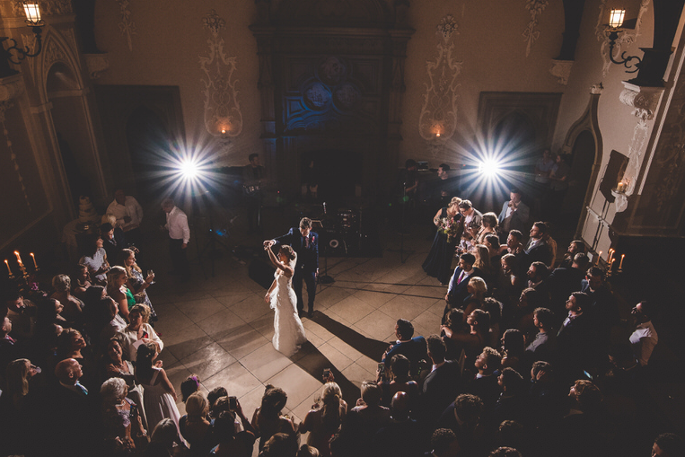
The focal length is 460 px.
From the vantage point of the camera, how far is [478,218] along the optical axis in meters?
6.70

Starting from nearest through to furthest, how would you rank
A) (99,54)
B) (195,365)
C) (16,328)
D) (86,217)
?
(16,328)
(195,365)
(86,217)
(99,54)

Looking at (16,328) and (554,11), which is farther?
(554,11)

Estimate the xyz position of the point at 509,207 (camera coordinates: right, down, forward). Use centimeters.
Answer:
(261, -33, 721)

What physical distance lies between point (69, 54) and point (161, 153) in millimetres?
2486

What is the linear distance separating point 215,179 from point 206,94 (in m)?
1.73

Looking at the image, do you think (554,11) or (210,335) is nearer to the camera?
(210,335)

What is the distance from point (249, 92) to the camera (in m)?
9.35

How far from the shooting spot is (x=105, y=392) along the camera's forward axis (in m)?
3.62

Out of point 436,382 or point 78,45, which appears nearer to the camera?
point 436,382

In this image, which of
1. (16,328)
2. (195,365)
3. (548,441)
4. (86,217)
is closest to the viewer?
(548,441)

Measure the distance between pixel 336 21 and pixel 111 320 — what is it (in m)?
6.71

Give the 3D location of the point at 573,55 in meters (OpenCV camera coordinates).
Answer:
(4.50, -3.38, 8.90)

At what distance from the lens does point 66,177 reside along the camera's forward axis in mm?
7966

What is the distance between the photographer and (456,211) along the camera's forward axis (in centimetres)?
697

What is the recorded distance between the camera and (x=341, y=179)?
10.0m

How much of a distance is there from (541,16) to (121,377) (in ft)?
30.0

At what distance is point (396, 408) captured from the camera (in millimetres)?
3710

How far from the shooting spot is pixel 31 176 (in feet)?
23.4

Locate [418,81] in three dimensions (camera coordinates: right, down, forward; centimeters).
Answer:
(155, -300, 931)

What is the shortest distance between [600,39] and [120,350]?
8.70 metres

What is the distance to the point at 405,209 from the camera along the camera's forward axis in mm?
8941

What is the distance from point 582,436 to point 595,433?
6.3 inches
